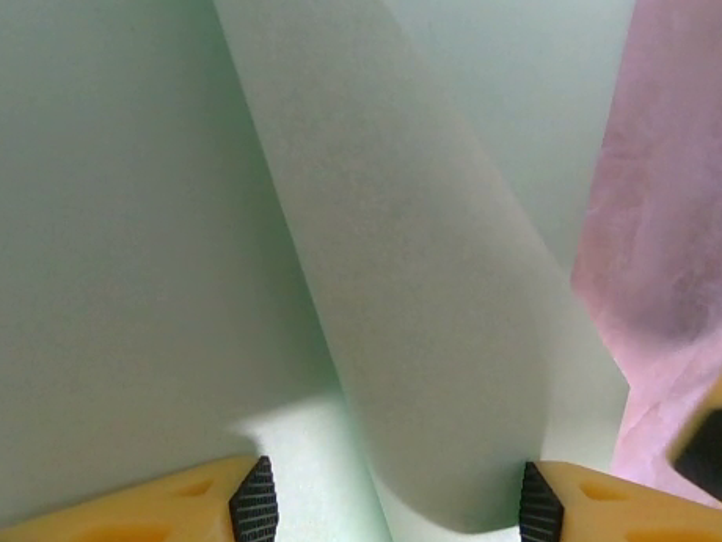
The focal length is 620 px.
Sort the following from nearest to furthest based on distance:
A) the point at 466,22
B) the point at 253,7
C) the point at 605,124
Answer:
1. the point at 253,7
2. the point at 466,22
3. the point at 605,124

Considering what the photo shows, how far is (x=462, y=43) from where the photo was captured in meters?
0.09

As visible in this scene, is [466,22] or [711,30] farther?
[711,30]

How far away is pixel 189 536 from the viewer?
0.224ft

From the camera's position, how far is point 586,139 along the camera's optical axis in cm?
11.8

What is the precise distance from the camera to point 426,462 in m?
0.09

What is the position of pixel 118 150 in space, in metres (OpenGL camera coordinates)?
(-0.027, 0.013, -0.069)

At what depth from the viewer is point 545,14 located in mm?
101

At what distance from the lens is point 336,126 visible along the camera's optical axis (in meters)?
0.07

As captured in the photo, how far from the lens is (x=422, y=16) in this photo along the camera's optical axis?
87 mm

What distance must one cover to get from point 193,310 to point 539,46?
7.1 centimetres

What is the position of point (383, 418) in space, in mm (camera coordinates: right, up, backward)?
(3, -21, -88)

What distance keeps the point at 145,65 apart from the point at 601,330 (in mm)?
116

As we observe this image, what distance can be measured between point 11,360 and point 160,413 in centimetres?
2.0

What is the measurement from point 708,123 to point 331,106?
0.374 ft

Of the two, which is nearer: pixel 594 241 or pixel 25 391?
pixel 25 391

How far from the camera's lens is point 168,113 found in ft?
0.23

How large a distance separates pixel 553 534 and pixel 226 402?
1.85 inches

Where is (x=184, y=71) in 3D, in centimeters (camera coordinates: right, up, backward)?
(-2.0, 2.3, -7.0)

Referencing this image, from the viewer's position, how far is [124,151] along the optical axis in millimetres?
69

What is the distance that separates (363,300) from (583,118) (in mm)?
63

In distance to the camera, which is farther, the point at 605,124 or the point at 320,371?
the point at 605,124

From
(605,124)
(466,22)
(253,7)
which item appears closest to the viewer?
(253,7)
